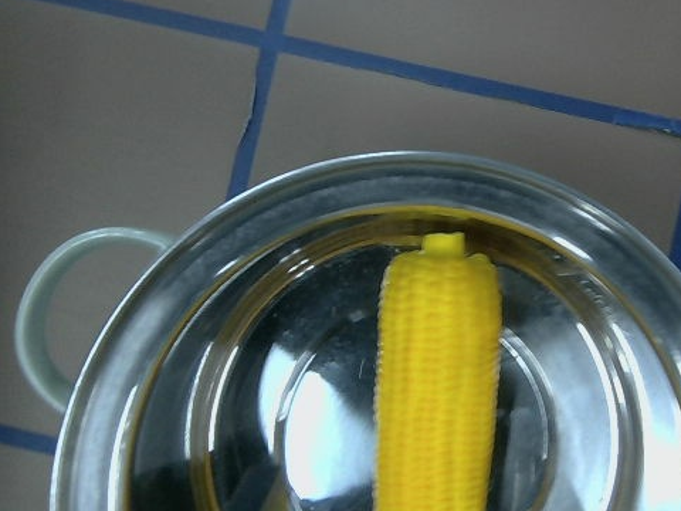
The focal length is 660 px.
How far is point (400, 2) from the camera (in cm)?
35.8
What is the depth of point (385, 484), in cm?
26.3
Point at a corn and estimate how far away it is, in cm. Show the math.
Position in the image: (440, 310)
Edge pixels: (375, 404), (494, 410)
Span in pixels = sqrt((494 - 375)**2 + (410 - 404)**2) = 119 px
Actual span ~ 4.8 cm
Distance = focal length * actual span / span in pixels = 660 * 4.8 / 119 = 26.6 cm
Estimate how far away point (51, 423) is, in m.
0.350
